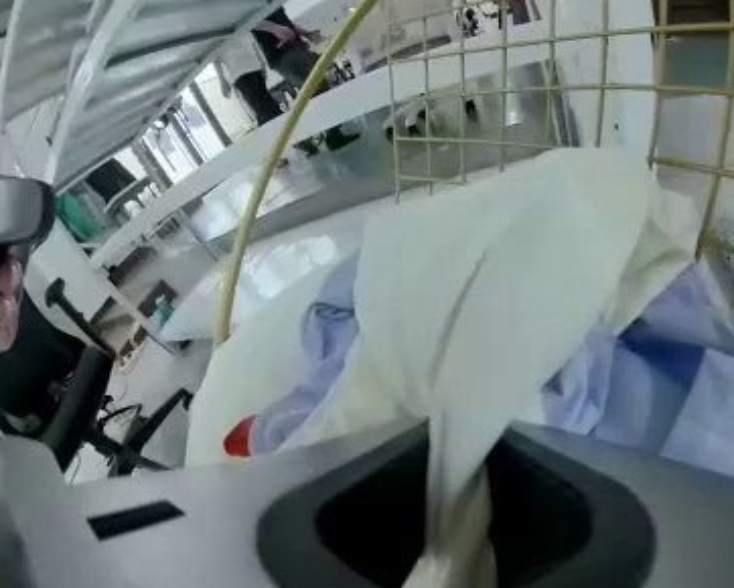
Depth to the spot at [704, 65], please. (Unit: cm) about 60.4 cm
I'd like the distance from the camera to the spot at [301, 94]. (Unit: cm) about 29.5 cm
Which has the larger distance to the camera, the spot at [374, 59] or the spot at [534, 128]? the spot at [374, 59]
